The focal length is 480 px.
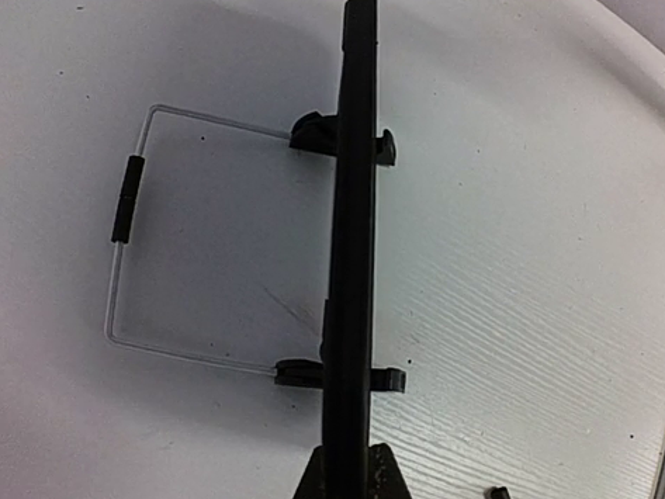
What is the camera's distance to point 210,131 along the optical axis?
0.314 metres

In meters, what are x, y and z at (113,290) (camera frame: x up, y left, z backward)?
(-0.025, 0.129, -0.261)

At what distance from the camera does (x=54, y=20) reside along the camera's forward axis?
0.316 m

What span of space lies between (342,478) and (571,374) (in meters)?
0.302

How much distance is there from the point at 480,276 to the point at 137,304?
22.5 cm

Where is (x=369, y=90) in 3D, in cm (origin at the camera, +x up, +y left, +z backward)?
(2.7, -0.6, -7.8)

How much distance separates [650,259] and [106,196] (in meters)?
0.447

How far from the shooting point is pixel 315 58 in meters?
0.360

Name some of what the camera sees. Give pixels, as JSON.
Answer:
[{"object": "thin pale wire stand", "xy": [128, 198]}]

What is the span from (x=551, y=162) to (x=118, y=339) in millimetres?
360

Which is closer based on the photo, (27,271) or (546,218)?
(27,271)

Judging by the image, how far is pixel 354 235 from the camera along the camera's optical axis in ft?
0.234

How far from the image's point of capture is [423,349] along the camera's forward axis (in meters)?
0.294

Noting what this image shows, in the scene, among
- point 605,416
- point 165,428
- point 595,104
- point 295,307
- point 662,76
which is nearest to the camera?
point 165,428

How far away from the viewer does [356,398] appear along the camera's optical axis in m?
0.069

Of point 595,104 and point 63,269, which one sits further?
point 595,104

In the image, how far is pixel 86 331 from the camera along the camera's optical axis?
0.249 metres

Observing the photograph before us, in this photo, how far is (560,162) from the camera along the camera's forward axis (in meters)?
0.384
